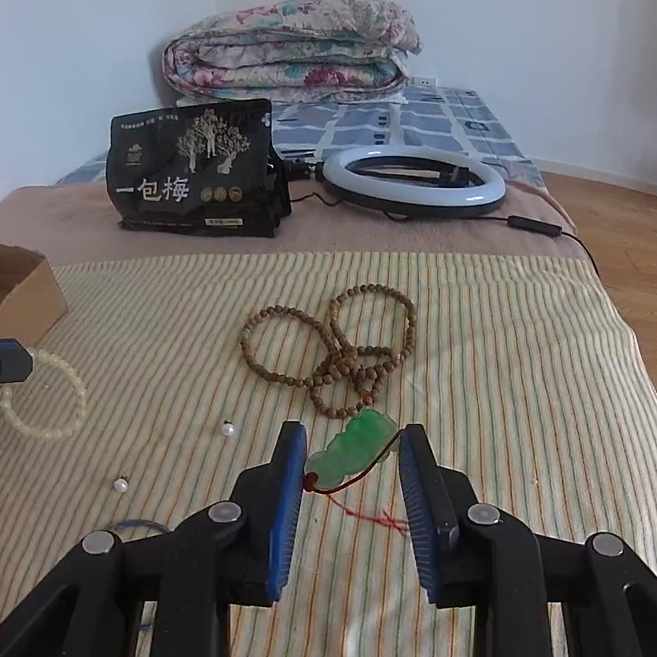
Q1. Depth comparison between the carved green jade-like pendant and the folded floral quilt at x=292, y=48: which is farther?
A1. the folded floral quilt

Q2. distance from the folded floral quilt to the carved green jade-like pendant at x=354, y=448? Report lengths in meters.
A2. 1.186 m

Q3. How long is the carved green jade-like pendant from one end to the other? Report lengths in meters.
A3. 0.033 m

